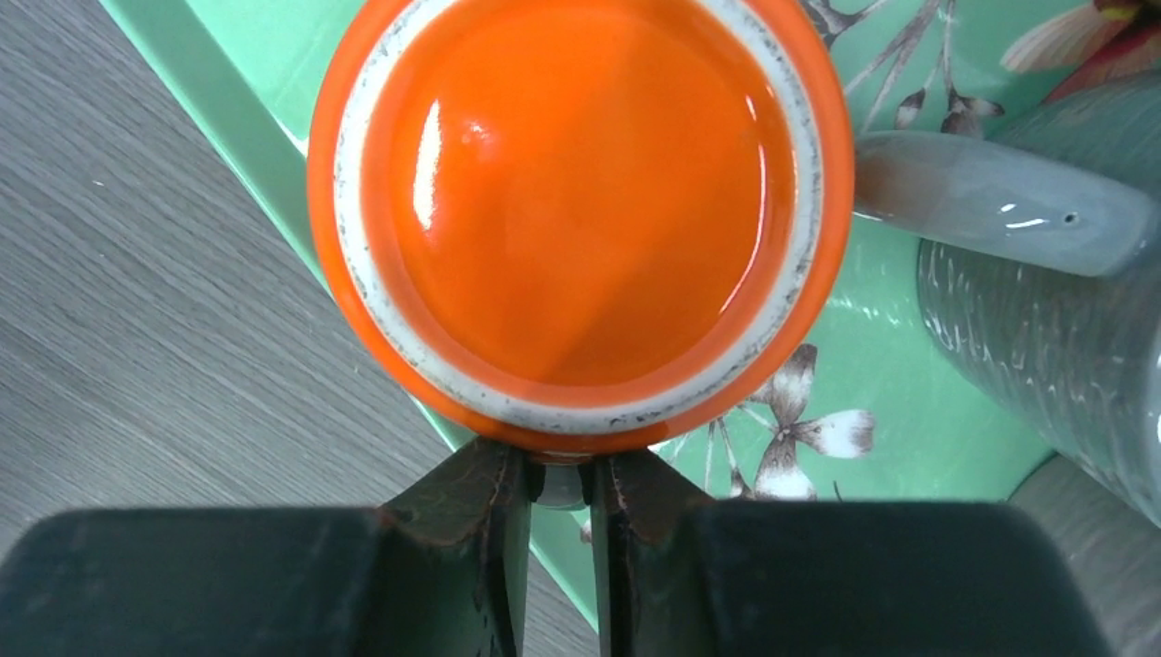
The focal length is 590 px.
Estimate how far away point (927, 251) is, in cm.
16.4
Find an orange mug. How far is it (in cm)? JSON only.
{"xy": [582, 160], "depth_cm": 9.6}
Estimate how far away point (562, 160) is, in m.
0.096
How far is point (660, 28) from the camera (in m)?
0.090
